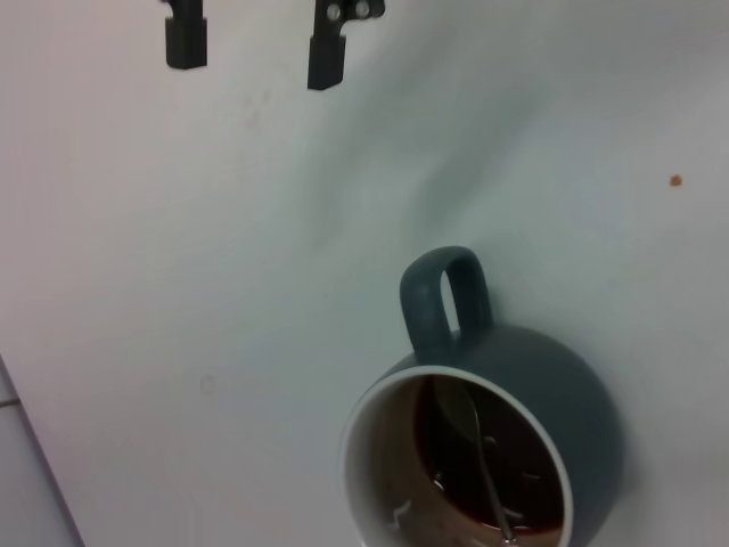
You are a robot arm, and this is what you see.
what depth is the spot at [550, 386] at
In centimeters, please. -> ~23.1 centimeters
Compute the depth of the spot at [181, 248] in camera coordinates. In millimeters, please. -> ~377 millimeters
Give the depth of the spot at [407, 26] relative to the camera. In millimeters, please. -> ~311 millimeters
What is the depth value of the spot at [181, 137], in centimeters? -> ~37.2 centimeters
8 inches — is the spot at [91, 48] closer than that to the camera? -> no
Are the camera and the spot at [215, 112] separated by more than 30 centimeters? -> yes
